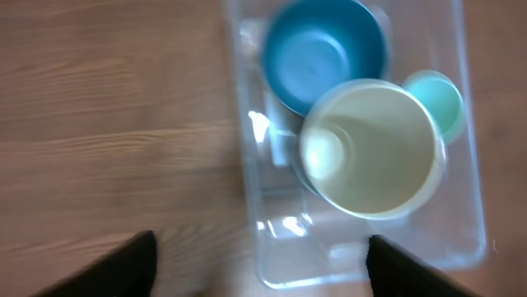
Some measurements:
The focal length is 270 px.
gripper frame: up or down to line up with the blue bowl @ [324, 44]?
Shift up.
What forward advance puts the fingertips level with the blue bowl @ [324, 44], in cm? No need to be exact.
Around 37 centimetres to go.
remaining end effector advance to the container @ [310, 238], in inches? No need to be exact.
Around 10 inches to go.
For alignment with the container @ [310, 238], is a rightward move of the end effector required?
Yes
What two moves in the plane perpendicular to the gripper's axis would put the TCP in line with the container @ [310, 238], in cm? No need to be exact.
It's 7 centimetres to the right and 25 centimetres down in the gripper's frame.
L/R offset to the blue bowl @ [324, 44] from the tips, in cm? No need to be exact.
Approximately 9 centimetres to the right.
